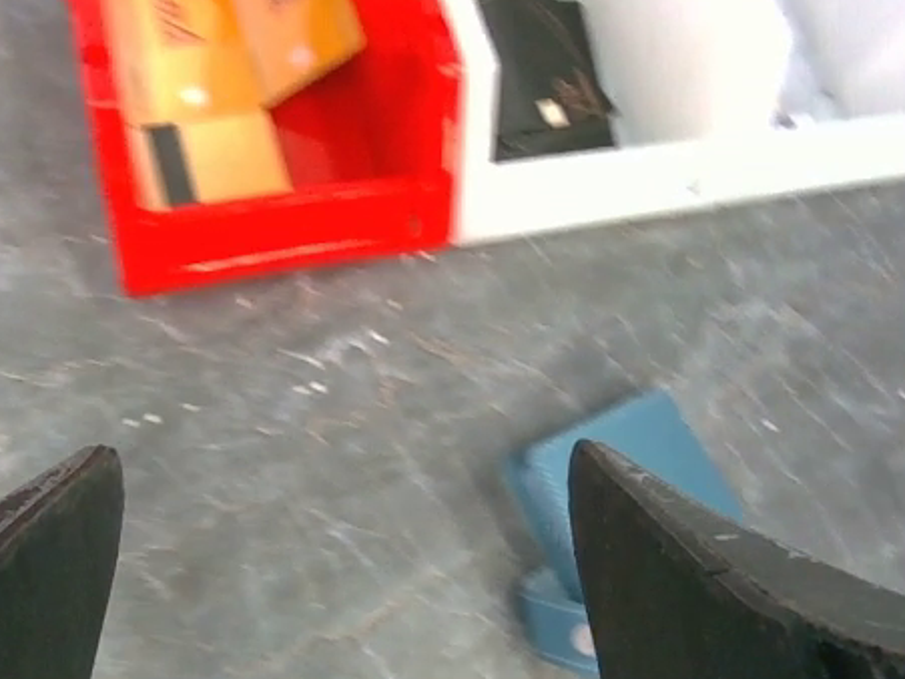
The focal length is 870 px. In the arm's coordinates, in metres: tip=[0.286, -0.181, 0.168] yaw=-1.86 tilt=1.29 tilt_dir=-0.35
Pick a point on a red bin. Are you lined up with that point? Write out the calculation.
Red bin: at (368, 123)
Spot straight below the gripper: (267, 596)
Gap right in the image ≈ 0.033 m
Gap up in the image ≈ 0.178 m
Image right, in the arm's axes = (cos(yaw), sin(yaw)) = (cos(-1.86), sin(-1.86)) = (-0.285, -0.958)
Image up, in the arm's axes = (-sin(yaw), cos(yaw)) = (0.958, -0.285)
Move = gap right × image right + gap up × image up = 0.033 × (-0.285, -0.958) + 0.178 × (0.958, -0.285) = (0.161, -0.082) m
New position = tip + move = (0.286, -0.181) + (0.161, -0.082) = (0.447, -0.263) m
Distance to move = √(0.161² + (-0.082)²) = 0.181 m
Lined up (within 0.02 m)? 0.181 ≥ 0.02, so no
